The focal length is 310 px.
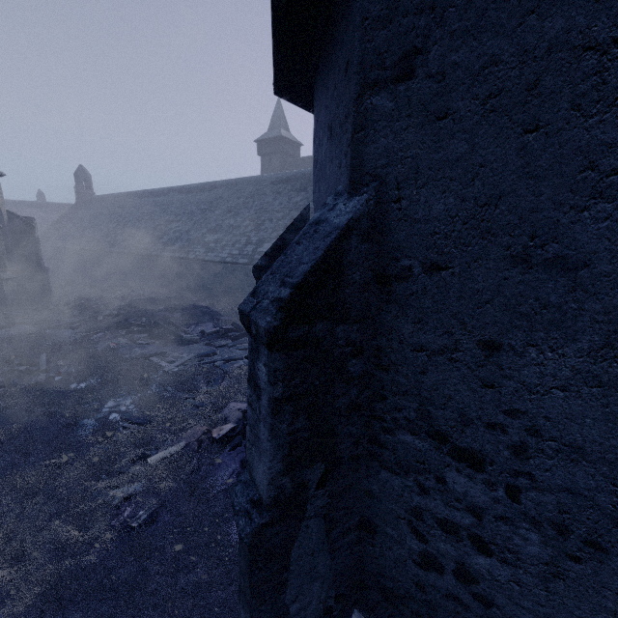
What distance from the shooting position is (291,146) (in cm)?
3753

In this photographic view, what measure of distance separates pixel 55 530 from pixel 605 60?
7926 mm

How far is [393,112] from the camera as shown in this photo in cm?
240

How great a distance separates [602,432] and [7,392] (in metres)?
11.8

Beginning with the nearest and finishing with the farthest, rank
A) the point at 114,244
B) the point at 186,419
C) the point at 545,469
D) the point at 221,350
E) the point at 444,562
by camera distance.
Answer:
the point at 545,469
the point at 444,562
the point at 186,419
the point at 221,350
the point at 114,244

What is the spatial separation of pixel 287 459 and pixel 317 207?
3.92 meters

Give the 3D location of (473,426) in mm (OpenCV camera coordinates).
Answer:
(1345, 958, 2523)

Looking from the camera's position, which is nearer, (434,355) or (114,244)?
(434,355)

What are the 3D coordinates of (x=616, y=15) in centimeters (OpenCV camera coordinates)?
(167, -159, 167)

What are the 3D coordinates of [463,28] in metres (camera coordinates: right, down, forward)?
(1.03, -1.86, 2.05)

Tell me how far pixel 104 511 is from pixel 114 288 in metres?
21.6

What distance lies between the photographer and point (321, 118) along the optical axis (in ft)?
14.9

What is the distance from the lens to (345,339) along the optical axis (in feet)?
8.87

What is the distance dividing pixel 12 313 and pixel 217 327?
1143 centimetres

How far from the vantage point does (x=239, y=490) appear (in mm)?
3047

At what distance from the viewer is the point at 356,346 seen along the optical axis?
2799 mm

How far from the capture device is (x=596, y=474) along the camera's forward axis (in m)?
2.12

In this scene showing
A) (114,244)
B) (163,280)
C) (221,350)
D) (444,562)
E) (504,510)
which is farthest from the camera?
(114,244)

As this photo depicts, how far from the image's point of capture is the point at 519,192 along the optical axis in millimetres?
2059

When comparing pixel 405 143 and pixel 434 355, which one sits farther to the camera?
pixel 434 355

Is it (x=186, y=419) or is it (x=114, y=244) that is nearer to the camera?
(x=186, y=419)

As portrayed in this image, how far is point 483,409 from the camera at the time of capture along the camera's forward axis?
2.46 meters

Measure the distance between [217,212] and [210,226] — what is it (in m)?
1.57
